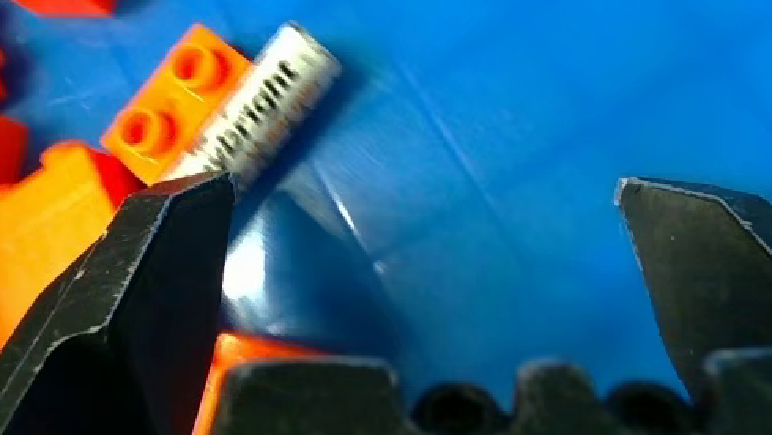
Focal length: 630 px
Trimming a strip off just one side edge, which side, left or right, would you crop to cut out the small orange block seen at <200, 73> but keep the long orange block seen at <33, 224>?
right
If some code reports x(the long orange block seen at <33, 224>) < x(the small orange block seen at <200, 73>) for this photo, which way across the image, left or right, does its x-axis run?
right
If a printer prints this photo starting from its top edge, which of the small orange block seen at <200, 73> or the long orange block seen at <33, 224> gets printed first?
the small orange block
